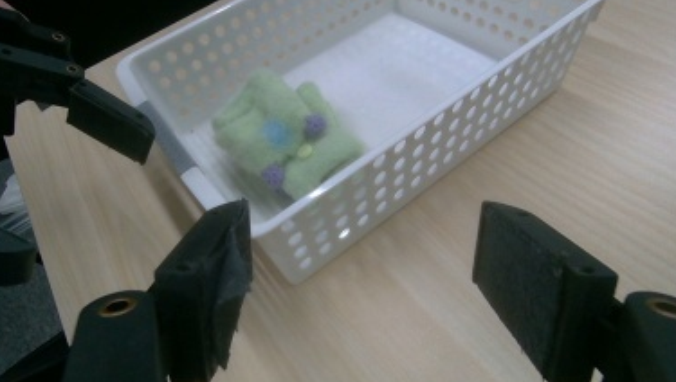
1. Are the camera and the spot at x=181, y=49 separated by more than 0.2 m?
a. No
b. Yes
b.
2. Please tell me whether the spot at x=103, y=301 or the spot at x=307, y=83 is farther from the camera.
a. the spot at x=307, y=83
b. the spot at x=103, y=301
a.
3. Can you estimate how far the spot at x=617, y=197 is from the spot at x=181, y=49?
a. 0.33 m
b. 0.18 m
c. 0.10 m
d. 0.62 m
a.
